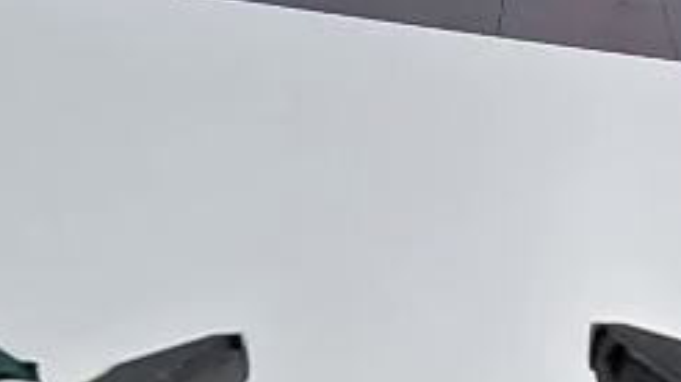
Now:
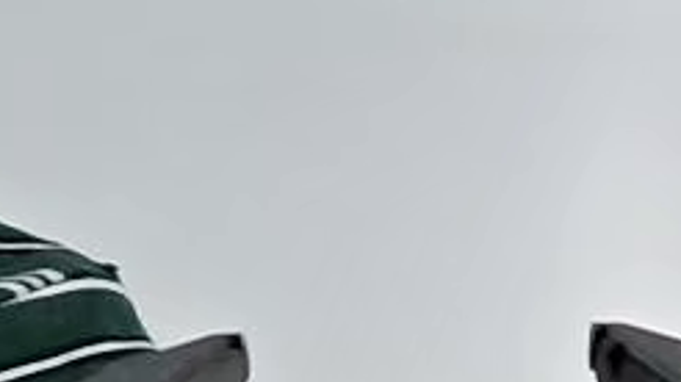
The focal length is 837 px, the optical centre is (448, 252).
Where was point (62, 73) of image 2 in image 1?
[14, 152]
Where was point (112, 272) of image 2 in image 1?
[31, 371]
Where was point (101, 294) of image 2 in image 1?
out of view
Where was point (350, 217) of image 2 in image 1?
[277, 309]
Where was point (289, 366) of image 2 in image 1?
out of view
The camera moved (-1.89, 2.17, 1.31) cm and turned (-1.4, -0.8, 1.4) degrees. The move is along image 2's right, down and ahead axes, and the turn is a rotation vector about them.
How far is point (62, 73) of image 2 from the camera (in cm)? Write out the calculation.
In image 1: (14, 152)
Lens distortion: small
With the camera's turn undone = (14, 152) rotated by (1.4, 0.8, -1.4) degrees = (25, 142)
Parallax in y = 142 - 73 = 69 px
Pixels from centre = 142 - 252 = -110 px
Depth = (focal length * move down - pixels from centre * move ahead) / parallax = (837 * 2.17 - (-110) * 1.31) / 69 = (1816.29 - (-144.1)) / 69 = 1960.39 / 69 = 28.4 cm
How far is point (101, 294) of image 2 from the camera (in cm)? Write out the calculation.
In image 1: out of view, so can't triangulate
Estimated depth ~ 18.3 cm
